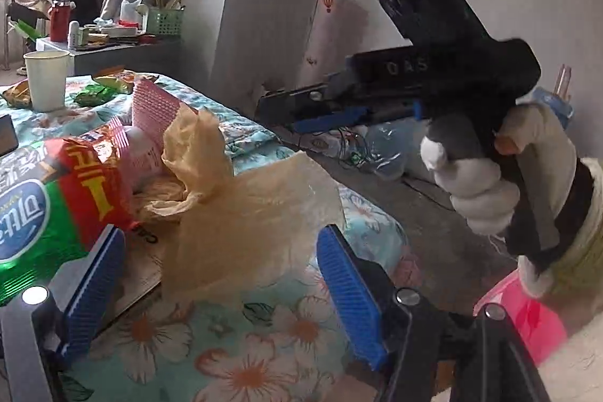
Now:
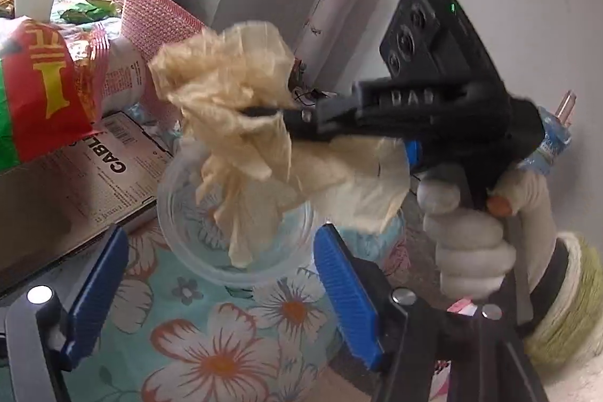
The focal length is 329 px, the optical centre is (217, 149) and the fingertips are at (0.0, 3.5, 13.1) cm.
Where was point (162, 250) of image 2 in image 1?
[198, 299]
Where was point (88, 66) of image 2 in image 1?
[116, 167]
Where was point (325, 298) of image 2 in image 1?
[333, 314]
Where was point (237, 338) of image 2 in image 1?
[261, 356]
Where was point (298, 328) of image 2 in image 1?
[310, 345]
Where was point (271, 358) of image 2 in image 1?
[290, 369]
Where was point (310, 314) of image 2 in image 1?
[320, 332]
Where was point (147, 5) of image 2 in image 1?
[152, 100]
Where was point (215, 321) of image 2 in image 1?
[243, 346]
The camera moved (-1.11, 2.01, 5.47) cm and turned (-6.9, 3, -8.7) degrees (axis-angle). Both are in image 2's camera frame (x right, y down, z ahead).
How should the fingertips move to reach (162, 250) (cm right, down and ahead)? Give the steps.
In image 1: (198, 299)
Lens distortion: small
Without the rotation = (198, 299) rotated by (6.9, -3, 8.7) degrees = (163, 249)
Parallax in x = 163 − 162 = 1 px, too small to triangulate
Depth by eye ≈ 19.2 cm
Right of the camera ≈ -3.3 cm
Down from the camera ≈ 6.1 cm
From the fingertips = (right, down, depth) − fingertips = (-3.3, 6.1, 19.2) − (0.0, 3.5, 13.1) = (-3.3, 2.6, 6.1) cm
Between the fingers? no
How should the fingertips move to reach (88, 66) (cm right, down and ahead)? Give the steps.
In image 1: (116, 167)
Lens distortion: too large to triangulate
Depth by eye ≈ 17.1 cm
Right of the camera ≈ -7.3 cm
Down from the camera ≈ -4.7 cm
From the fingertips = (right, down, depth) − fingertips = (-7.3, -4.7, 17.1) − (0.0, 3.5, 13.1) = (-7.3, -8.2, 4.0) cm
Between the fingers? no
